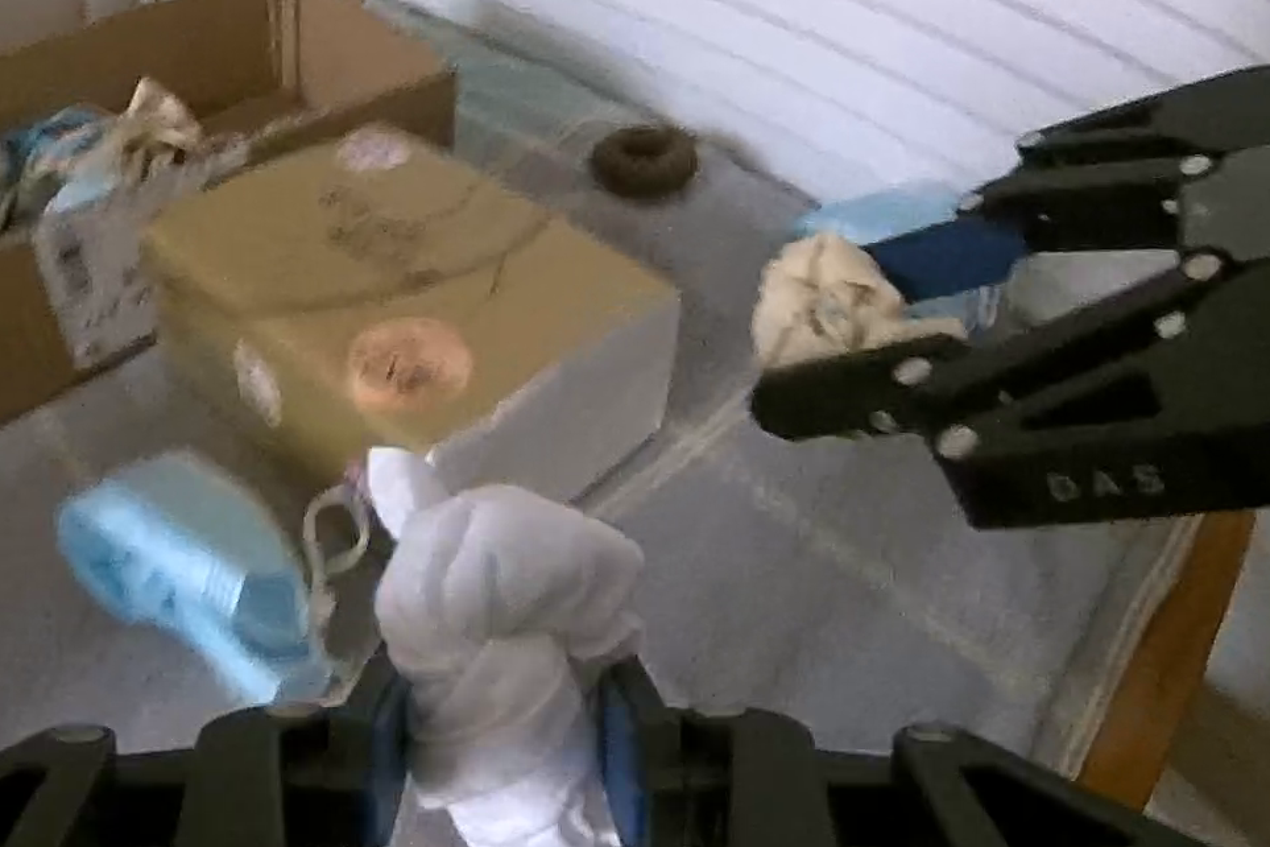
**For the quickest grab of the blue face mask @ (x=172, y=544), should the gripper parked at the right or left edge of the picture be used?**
Left.

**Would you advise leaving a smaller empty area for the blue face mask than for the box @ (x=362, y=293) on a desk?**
Yes.

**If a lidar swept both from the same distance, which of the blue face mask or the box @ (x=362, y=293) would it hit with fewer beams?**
The blue face mask.

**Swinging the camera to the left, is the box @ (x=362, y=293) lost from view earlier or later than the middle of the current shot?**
Later.

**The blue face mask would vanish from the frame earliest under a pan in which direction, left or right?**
Right.

